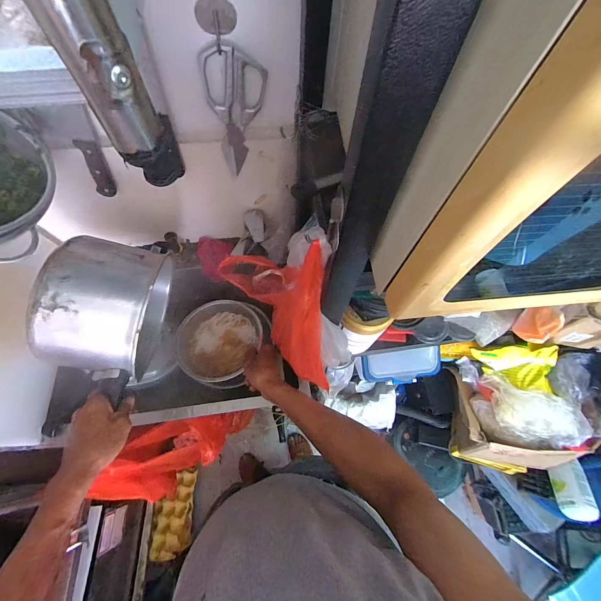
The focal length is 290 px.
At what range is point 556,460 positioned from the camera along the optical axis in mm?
814

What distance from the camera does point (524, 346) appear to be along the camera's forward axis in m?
0.713

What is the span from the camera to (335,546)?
0.298m

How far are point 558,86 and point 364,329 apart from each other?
0.489 meters

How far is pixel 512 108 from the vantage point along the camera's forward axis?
124 mm

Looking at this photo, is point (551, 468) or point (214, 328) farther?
point (551, 468)

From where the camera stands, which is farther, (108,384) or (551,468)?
(551,468)

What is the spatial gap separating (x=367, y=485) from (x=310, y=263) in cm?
31.6

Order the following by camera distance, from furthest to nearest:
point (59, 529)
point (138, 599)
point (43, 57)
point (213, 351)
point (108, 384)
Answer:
point (138, 599) > point (213, 351) > point (108, 384) > point (59, 529) > point (43, 57)

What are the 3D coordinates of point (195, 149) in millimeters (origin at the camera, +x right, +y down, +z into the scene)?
(-182, -263, 507)

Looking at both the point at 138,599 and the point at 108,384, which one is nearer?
the point at 108,384

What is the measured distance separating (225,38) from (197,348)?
55.4cm

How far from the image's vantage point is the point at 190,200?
2.048 ft

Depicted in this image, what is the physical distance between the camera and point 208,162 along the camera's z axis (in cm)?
53.8

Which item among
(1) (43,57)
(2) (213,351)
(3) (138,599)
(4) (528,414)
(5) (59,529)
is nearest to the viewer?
(1) (43,57)

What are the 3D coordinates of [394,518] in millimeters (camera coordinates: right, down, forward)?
(118, 274, 366)

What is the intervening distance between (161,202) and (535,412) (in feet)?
3.343

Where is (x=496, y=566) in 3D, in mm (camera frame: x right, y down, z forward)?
(194, 263, 288)

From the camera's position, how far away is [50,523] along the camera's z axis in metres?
0.336

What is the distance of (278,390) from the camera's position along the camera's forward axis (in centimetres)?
50.6

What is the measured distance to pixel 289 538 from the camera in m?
0.328

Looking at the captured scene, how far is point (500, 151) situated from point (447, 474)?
1.233 m

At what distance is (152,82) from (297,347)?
422 millimetres
